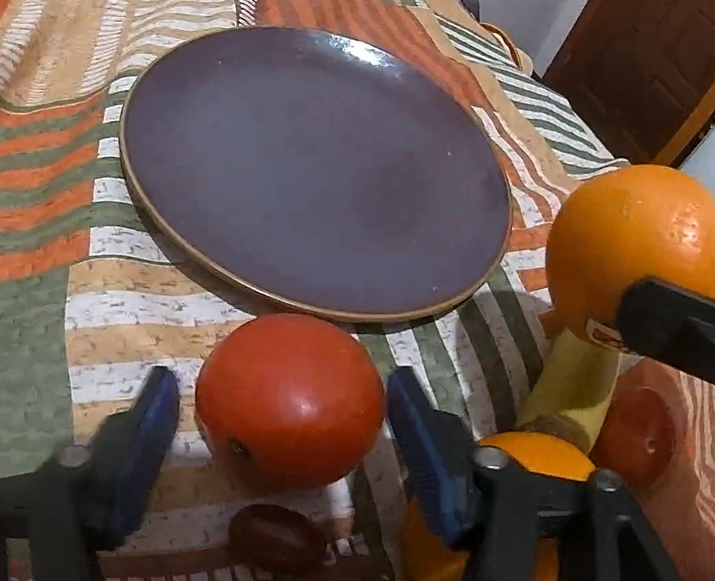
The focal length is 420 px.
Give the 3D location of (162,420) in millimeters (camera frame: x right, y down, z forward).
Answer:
(-46, 32, 90)

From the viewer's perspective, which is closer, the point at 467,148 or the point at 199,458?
the point at 199,458

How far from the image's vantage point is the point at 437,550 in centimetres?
9.5

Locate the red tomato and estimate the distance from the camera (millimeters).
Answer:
[289,402], 93 millimeters

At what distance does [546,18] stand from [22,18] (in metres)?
2.247

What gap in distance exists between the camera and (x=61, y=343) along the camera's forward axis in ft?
0.358

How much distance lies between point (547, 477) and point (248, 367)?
0.073m

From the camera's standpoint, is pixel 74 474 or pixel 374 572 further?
pixel 374 572

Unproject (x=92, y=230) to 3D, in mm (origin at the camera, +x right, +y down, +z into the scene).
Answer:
(-95, -21, 129)

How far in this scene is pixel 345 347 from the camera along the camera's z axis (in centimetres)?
10.8

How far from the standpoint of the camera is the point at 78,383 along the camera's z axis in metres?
0.106

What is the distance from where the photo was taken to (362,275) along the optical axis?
16.5 centimetres

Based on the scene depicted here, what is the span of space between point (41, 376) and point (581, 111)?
227.6 centimetres

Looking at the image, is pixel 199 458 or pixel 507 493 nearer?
pixel 507 493

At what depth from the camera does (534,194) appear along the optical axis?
232mm

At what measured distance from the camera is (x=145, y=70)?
16.5cm

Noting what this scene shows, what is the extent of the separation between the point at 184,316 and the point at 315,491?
0.072 meters

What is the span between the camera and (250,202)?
0.165 meters
